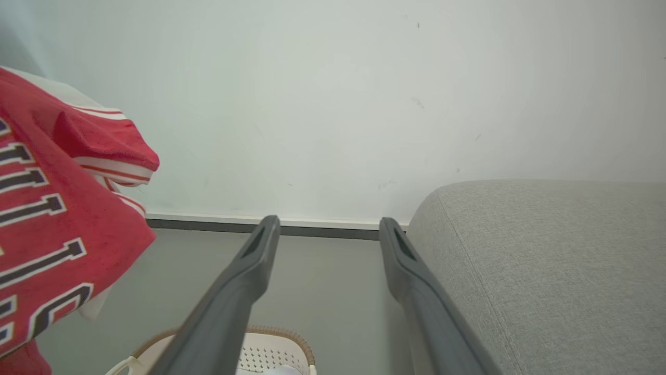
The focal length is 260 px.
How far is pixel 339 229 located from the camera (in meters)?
0.839

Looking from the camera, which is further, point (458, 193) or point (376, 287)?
point (376, 287)

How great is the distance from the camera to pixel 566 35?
50.9 centimetres

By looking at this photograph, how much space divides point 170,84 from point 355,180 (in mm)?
567

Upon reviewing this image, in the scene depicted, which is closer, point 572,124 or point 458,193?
point 458,193

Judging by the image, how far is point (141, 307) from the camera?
25.50 inches

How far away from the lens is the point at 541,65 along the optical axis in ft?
1.787

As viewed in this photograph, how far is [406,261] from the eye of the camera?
85 millimetres

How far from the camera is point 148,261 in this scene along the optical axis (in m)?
0.792

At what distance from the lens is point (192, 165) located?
2.603ft

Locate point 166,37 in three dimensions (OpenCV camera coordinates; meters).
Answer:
(-0.411, -0.418, 0.612)

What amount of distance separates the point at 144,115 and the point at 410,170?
778 millimetres

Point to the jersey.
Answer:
(47, 224)

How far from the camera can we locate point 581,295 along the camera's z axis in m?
0.227

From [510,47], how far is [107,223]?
2.456 feet

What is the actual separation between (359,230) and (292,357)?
0.464m

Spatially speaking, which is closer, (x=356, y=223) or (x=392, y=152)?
(x=392, y=152)

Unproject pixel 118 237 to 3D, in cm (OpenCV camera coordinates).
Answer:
(-16.0, 2.3, 18.6)
